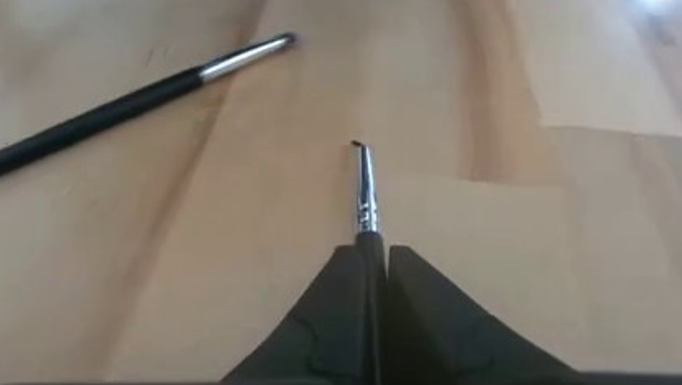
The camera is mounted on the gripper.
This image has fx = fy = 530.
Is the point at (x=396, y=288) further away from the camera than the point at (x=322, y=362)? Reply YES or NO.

YES

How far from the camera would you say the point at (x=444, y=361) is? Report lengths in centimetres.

Around 6.6 cm.

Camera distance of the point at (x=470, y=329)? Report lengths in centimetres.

About 7.2 cm from the camera.

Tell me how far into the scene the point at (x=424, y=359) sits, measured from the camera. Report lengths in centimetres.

Roughly 7.3 cm.

